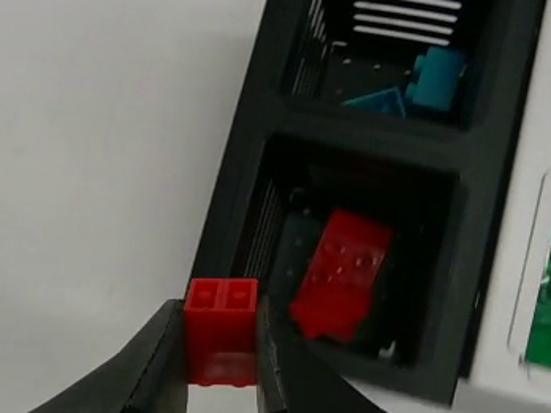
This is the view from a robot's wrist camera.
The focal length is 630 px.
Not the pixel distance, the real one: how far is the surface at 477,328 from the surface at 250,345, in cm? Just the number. 11.9
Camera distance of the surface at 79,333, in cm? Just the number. 38.0
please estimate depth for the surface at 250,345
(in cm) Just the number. 14.2
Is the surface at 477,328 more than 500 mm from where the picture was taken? No
